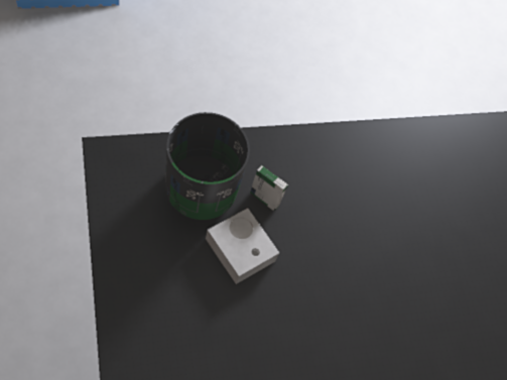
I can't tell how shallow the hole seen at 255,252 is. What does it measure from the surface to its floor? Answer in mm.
12

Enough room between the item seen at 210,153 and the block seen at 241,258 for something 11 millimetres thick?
Yes

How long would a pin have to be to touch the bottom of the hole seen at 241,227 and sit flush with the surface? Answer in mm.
7

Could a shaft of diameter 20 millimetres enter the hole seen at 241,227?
Yes

